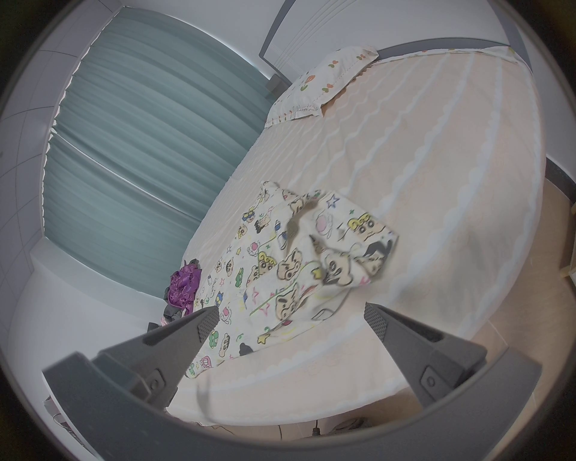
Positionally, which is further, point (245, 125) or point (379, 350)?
point (245, 125)

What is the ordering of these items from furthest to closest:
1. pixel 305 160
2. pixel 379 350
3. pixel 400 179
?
pixel 305 160
pixel 400 179
pixel 379 350

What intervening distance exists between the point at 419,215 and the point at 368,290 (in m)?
0.096

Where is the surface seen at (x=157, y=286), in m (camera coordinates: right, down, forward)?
(-1.952, 0.830, 1.834)

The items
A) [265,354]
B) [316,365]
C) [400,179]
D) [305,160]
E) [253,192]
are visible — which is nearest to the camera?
[316,365]

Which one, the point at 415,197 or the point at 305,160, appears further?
the point at 305,160

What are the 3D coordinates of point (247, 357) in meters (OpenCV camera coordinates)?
(-0.066, 0.210, 0.210)

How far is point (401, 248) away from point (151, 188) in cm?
196.1

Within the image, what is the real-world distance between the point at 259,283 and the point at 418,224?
22.5 centimetres

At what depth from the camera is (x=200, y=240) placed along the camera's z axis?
99.1cm

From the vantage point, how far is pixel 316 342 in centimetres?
15.5

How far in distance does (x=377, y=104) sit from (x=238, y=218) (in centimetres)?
52.5

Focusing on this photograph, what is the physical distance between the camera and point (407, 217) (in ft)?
0.467

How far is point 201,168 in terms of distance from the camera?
1.371 metres

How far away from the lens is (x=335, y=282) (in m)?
0.134

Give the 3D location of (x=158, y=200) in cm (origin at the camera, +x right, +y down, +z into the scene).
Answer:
(-138.5, -33.0, 134.5)

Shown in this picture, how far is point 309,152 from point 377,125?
17.9 centimetres

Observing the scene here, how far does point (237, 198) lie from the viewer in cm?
69.3

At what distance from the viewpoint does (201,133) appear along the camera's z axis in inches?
47.54

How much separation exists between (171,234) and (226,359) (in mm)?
1852

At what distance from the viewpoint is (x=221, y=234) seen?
619mm

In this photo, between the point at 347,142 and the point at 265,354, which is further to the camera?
the point at 347,142

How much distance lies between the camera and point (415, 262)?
12.1 cm
